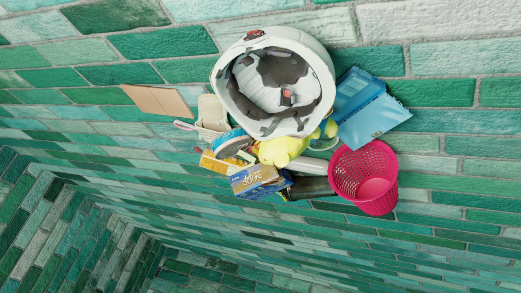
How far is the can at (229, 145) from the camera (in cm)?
116.5
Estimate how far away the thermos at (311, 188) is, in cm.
130.6
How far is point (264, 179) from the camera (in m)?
1.191
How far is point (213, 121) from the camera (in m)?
1.123
